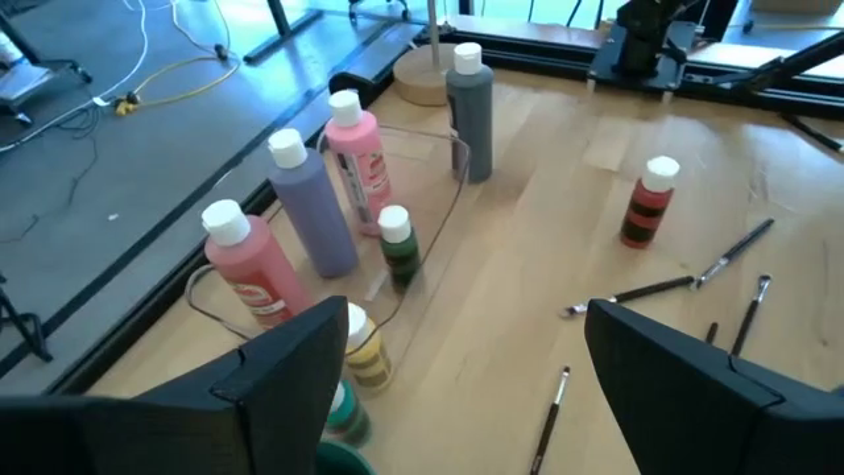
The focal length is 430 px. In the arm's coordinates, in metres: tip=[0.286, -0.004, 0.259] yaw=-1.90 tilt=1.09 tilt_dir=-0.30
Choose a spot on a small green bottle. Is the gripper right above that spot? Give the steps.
Small green bottle: at (400, 246)
Spot straight below the gripper: below the picture
Gap right in the picture ≈ -0.046 m
Gap up in the picture ≈ 0.194 m
Picture right, in the arm's axes = (cos(yaw), sin(yaw)) = (cos(-1.90), sin(-1.90)) = (-0.323, -0.946)
Picture up, in the arm's axes = (-sin(yaw), cos(yaw)) = (0.946, -0.323)
Move = gap right * picture right + gap up * picture up = -0.046 * (-0.323, -0.946) + 0.194 * (0.946, -0.323) = (0.198, -0.019) m
Target = tip + move = (0.286, -0.004) + (0.198, -0.019) = (0.484, -0.023) m
Length of the move = sqrt(0.198^2 + (-0.019)^2) = 0.199 m
Lined up (within 0.02 m)? 0.199 >= 0.02, so no
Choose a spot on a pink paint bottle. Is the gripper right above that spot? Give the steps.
Pink paint bottle: at (352, 133)
Spot straight below the gripper: below the picture
Gap right in the picture ≈ -0.086 m
Gap up in the picture ≈ 0.277 m
Picture right, in the arm's axes = (cos(yaw), sin(yaw)) = (cos(-1.90), sin(-1.90)) = (-0.323, -0.946)
Picture up, in the arm's axes = (-sin(yaw), cos(yaw)) = (0.946, -0.323)
Move = gap right * picture right + gap up * picture up = -0.086 * (-0.323, -0.946) + 0.277 * (0.946, -0.323) = (0.290, -0.008) m
Target = tip + move = (0.286, -0.004) + (0.290, -0.008) = (0.576, -0.012) m
Length of the move = sqrt(0.290^2 + (-0.008)^2) = 0.290 m
Lined up (within 0.02 m)? 0.290 >= 0.02, so no
